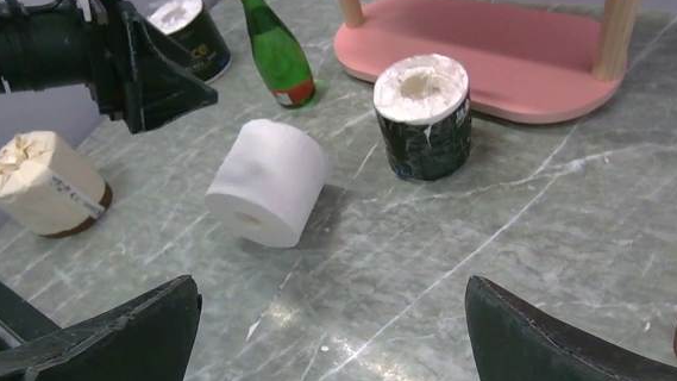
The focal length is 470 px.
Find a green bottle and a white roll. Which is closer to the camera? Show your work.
Green bottle: at (281, 60), depth ≈ 61.6 cm
White roll: at (270, 179), depth ≈ 48.7 cm
Compare the depths: 48.7 < 61.6
Closer to the camera: white roll
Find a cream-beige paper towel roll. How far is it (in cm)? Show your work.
Location: (37, 179)
Endpoints: (16, 219), (76, 152)
Size in the image = √((76 - 16)² + (219 - 152)²) = 90 px
Actual size ≈ 11.8 cm
Distance = focal length × actual size / size in the image = 470 × 11.8 / 90 = 61.6 cm
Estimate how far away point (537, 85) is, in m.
0.544
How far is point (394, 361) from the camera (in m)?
0.444
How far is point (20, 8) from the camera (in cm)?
31.8
